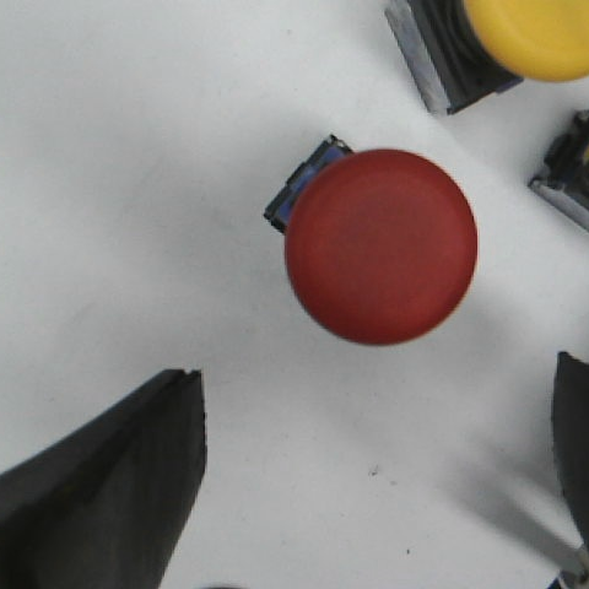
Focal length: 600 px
**Question:** If I put my fingers on the left side of the yellow button at (542,39), from the camera's view, are they between the yellow button at (542,39) and the red button at (382,230)?
**Answer:** yes

**Question:** If the photo is rotated 90 degrees clockwise, which ends up farther left: the yellow button at (542,39) or the red button at (382,230)?
**Answer:** the red button

**Question:** From the viewpoint of someone looking back toward the camera, is the red button at (382,230) right of the yellow button at (542,39)?
**Answer:** yes

